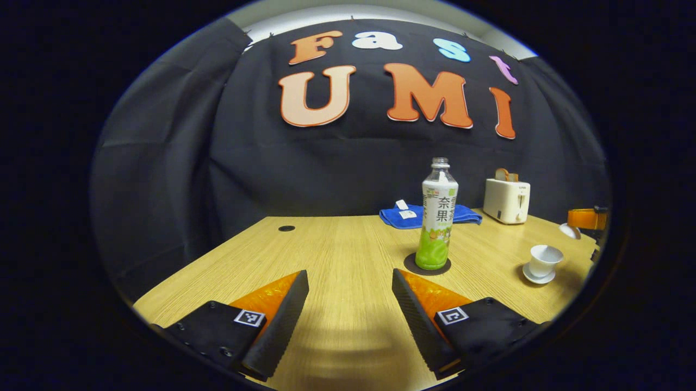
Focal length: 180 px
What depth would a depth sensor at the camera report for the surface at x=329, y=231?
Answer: Its depth is about 0.523 m.
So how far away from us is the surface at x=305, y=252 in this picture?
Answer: Close to 0.379 m.
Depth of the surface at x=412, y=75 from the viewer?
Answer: About 0.496 m.
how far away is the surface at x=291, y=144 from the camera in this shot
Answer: About 0.592 m from the camera.
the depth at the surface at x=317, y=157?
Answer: 0.608 m.
